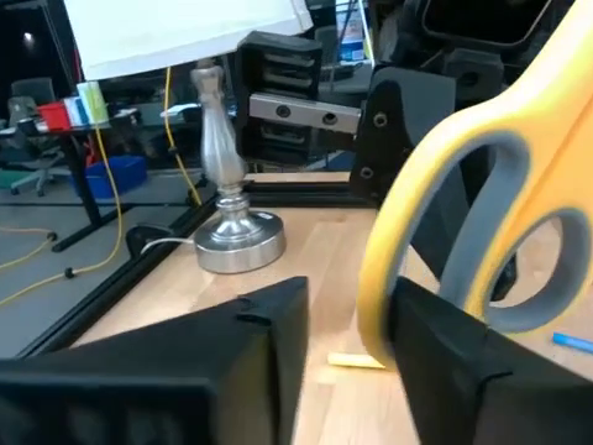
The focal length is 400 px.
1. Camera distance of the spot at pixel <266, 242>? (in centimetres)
Roughly 53.1cm from the viewpoint.
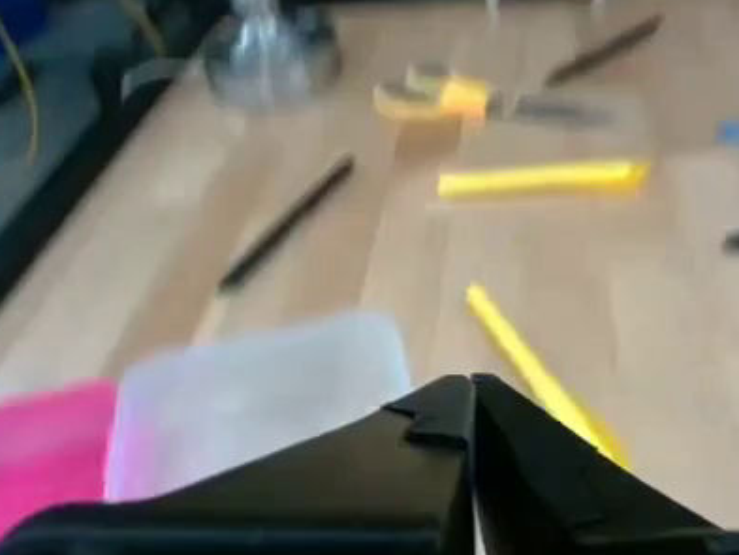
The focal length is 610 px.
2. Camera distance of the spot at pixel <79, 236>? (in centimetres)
Roughly 45.3cm from the viewpoint.
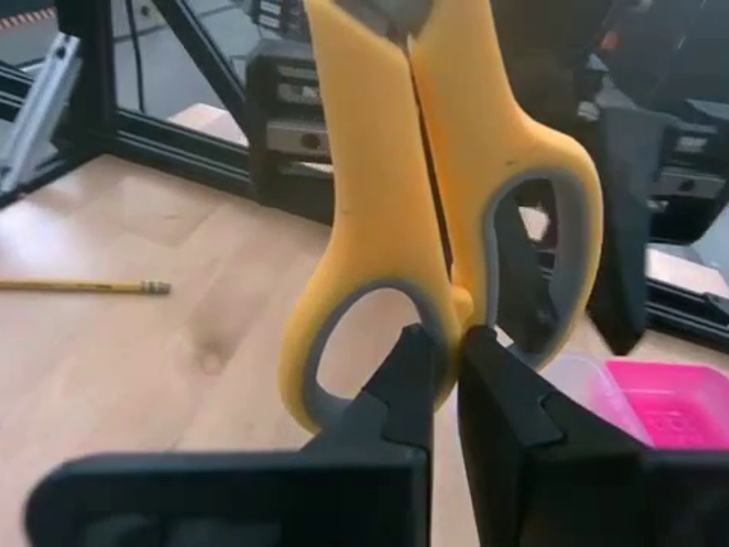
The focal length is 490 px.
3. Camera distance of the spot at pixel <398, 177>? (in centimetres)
Roughly 7.5cm from the viewpoint.
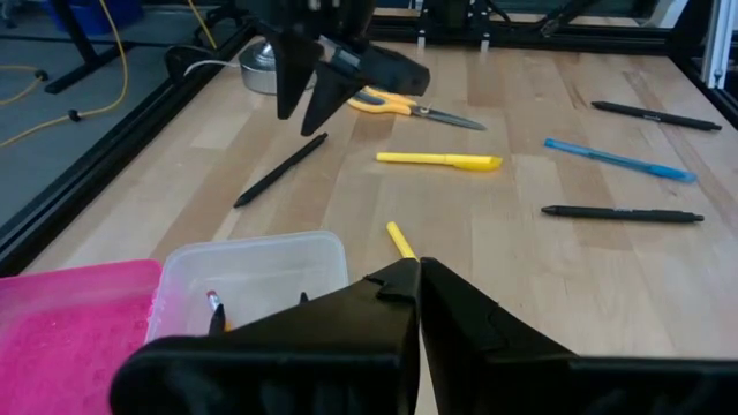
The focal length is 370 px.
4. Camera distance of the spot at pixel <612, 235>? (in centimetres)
Roughly 34.3cm from the viewpoint.
